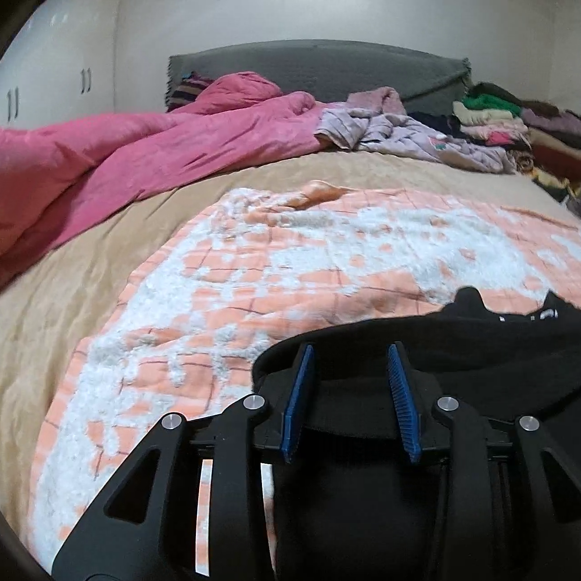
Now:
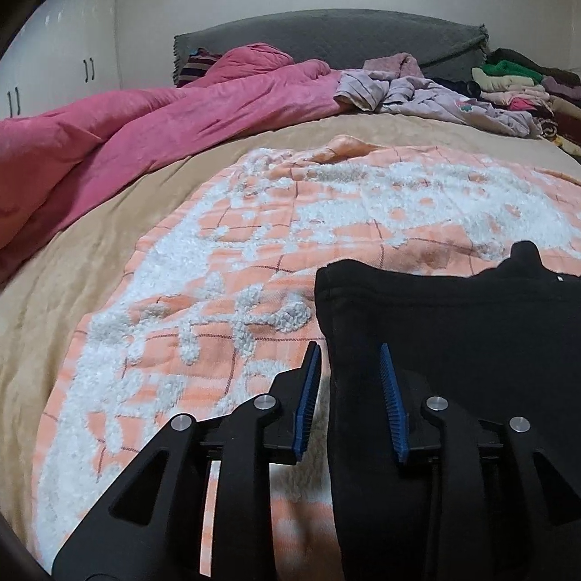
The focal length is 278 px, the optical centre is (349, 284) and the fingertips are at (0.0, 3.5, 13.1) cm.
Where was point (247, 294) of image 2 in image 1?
[223, 332]
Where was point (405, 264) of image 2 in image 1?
[356, 310]
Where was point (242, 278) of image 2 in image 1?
[220, 317]
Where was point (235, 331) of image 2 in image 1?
[214, 361]
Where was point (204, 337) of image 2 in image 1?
[188, 365]
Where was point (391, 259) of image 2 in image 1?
[344, 306]
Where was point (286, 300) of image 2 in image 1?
[255, 338]
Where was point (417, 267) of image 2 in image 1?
[367, 312]
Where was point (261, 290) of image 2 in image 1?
[235, 329]
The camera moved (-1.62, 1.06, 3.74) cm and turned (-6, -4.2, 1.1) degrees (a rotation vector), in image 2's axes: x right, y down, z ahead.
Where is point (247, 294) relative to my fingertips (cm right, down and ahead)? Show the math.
In image 1: (223, 332)
Lens distortion: too large to triangulate
Depth by eye ≈ 15.9 cm
Right of the camera ≈ -6.1 cm
Down from the camera ≈ 0.6 cm
Offset = (right, down, depth) − fingertips = (-6.1, 0.6, 15.9) − (0.0, 3.5, 13.1) = (-6.1, -2.9, 2.8) cm
Between the fingers? no
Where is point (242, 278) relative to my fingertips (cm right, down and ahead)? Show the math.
In image 1: (220, 317)
Lens distortion: too large to triangulate
Depth by eye ≈ 17.7 cm
Right of the camera ≈ -7.2 cm
Down from the camera ≈ -0.4 cm
Offset = (right, down, depth) − fingertips = (-7.2, -0.4, 17.7) − (0.0, 3.5, 13.1) = (-7.2, -3.9, 4.6) cm
Between the fingers? no
